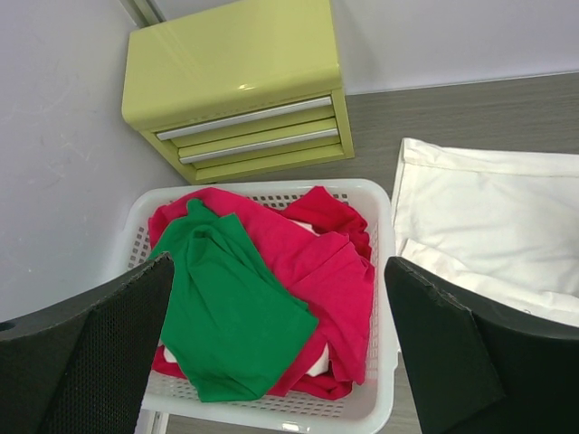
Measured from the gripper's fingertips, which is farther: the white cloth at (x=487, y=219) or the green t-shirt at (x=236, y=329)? The white cloth.
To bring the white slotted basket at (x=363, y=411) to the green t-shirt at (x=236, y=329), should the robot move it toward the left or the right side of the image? Left.
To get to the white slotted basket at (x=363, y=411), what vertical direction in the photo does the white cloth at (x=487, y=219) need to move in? Down.
